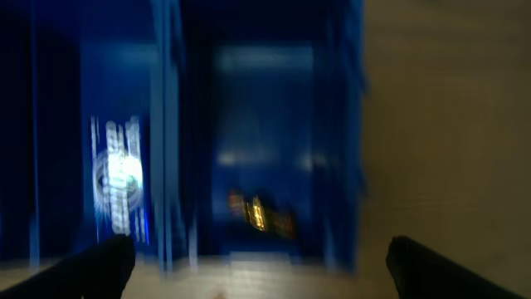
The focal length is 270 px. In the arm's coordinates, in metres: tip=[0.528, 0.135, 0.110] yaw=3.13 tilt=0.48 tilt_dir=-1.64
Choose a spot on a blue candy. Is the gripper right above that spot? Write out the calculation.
Blue candy: at (116, 183)
Going straight down, the gripper lands at: (260, 187)
Gap right in the picture ≈ -0.090 m
Gap up in the picture ≈ 0.008 m
Picture right, in the arm's axes = (cos(yaw), sin(yaw)) = (cos(3.13), sin(3.13)) = (-1.000, 0.012)
Picture up, in the arm's axes = (-sin(yaw), cos(yaw)) = (-0.012, -1.000)
Move = gap right × picture right + gap up × picture up = -0.090 × (-1.000, 0.012) + 0.008 × (-0.012, -1.000) = (0.090, -0.009) m
Target = tip + move = (0.528, 0.135) + (0.090, -0.009) = (0.618, 0.126) m
Length of the move = √(0.090² + (-0.009)²) = 0.090 m
Lined up (within 0.02 m)? 0.090 ≥ 0.02, so no
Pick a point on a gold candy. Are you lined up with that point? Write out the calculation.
Gold candy: at (261, 212)
Going straight down, the gripper lands at: (260, 187)
Gap right in the picture ≈ 0.001 m
Gap up in the picture ≈ -0.019 m
Picture right, in the arm's axes = (cos(yaw), sin(yaw)) = (cos(3.13), sin(3.13)) = (-1.000, 0.012)
Picture up, in the arm's axes = (-sin(yaw), cos(yaw)) = (-0.012, -1.000)
Move = gap right × picture right + gap up × picture up = 0.001 × (-1.000, 0.012) + (-0.019) × (-0.012, -1.000) = (-0.001, 0.019) m
Target = tip + move = (0.528, 0.135) + (-0.001, 0.019) = (0.527, 0.154) m
Length of the move = √((-0.001)² + 0.019²) = 0.019 m
Lined up (within 0.02 m)? 0.019 < 0.02, so yes
